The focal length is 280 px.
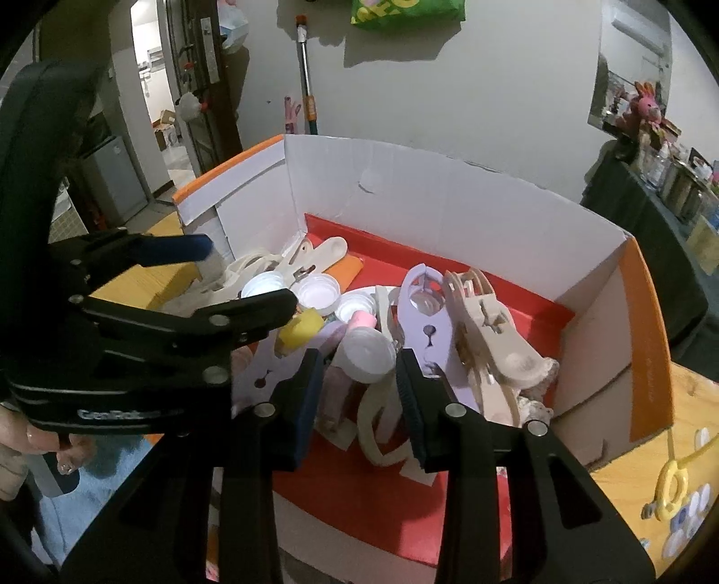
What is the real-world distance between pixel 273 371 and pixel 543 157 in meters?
0.976

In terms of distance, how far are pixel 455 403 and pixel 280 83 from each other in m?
1.239

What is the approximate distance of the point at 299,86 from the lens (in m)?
0.870

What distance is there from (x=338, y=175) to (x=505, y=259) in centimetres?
14.5

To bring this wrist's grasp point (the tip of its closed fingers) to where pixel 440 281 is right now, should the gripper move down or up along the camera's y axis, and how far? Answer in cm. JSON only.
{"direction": "up", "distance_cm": 4.0}

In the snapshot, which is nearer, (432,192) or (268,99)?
(432,192)

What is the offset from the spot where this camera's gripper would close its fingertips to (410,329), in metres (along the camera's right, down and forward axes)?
(0.028, -0.013, 0.019)

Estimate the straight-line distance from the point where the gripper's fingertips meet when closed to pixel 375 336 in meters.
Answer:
0.028

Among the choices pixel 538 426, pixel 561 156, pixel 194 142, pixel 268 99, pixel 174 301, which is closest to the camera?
pixel 538 426

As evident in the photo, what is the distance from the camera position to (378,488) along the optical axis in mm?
126

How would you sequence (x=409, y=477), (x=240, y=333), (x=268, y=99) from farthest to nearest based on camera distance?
(x=268, y=99) → (x=409, y=477) → (x=240, y=333)

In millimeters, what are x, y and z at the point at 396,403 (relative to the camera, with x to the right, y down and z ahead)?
(20, 59, 131)

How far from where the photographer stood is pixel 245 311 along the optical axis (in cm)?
10.6

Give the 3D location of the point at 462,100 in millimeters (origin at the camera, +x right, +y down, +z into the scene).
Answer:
(334, -593, 695)

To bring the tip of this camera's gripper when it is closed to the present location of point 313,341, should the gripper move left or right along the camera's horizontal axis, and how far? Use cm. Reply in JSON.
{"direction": "left", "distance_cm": 2.7}

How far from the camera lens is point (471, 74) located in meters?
0.613

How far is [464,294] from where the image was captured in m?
0.142

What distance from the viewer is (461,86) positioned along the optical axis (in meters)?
0.658

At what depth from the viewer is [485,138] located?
75.2cm

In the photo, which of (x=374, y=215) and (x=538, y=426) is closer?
(x=538, y=426)

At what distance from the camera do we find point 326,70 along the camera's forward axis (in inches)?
30.95

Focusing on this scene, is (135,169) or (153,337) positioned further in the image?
(135,169)

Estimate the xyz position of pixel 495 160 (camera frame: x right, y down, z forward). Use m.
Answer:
(0.471, -0.430, 0.790)

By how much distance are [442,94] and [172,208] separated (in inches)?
86.89

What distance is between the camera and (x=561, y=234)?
14.5cm

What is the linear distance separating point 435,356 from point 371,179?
136mm

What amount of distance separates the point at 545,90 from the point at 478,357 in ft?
2.942
